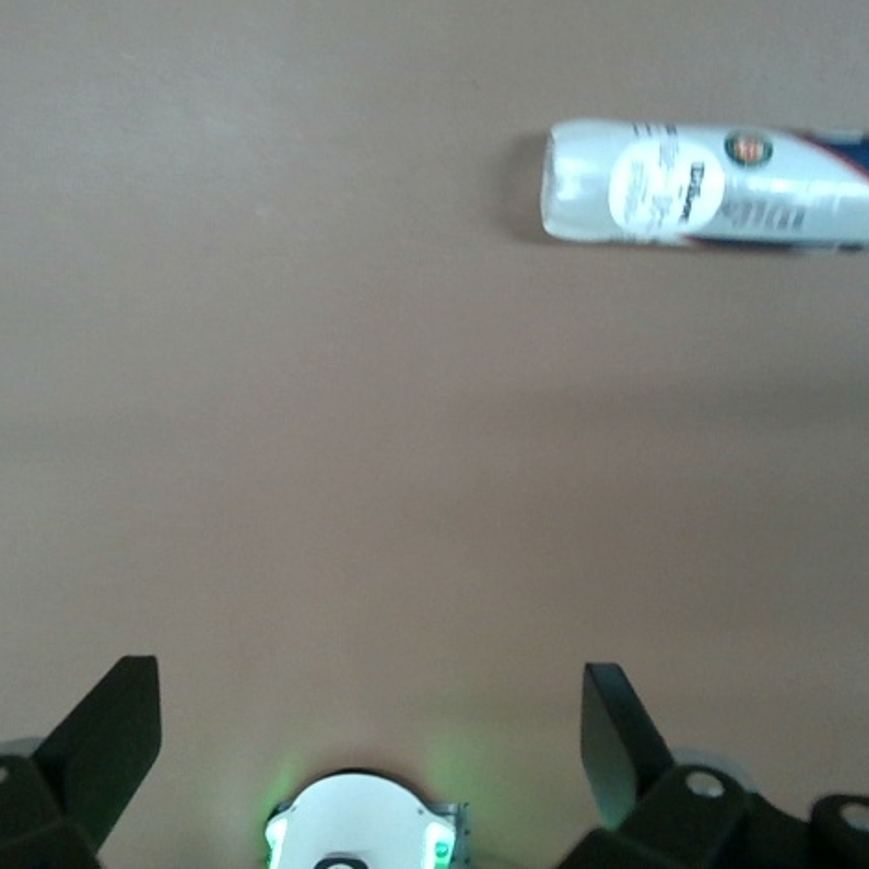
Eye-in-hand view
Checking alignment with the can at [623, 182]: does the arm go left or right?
right
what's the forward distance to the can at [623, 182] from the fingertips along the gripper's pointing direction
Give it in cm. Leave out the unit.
29.4
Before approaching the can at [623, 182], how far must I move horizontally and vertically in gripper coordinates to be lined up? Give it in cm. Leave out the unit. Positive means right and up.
13.7, 19.1
